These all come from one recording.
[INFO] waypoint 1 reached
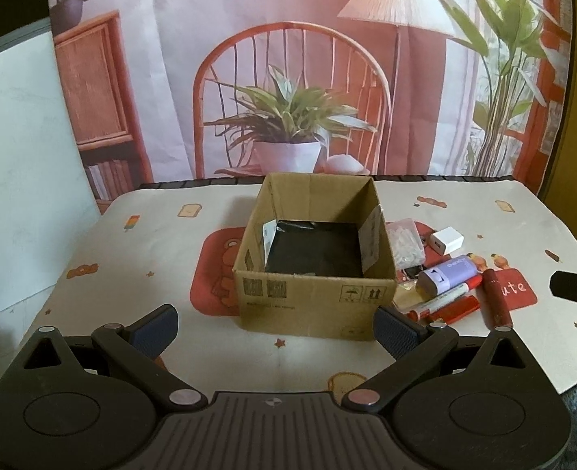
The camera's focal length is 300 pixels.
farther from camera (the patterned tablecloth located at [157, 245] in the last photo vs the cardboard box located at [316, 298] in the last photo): The patterned tablecloth
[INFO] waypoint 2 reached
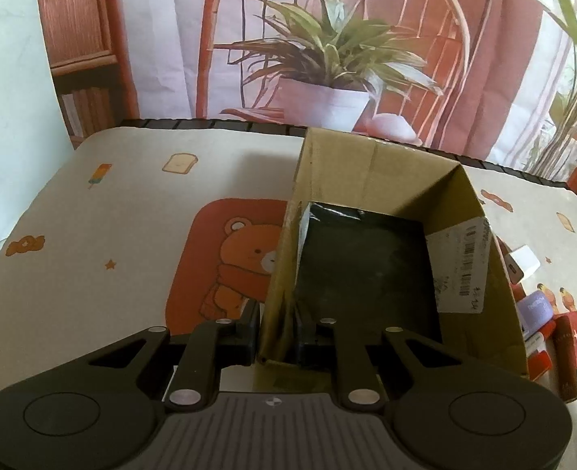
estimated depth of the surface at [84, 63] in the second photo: 386 mm
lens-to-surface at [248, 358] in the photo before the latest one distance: 313 mm
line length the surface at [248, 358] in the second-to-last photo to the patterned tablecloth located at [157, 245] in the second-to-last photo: 262 mm
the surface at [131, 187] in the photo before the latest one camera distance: 678 mm
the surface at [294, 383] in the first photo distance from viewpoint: 289 mm
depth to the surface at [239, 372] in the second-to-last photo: 300 mm
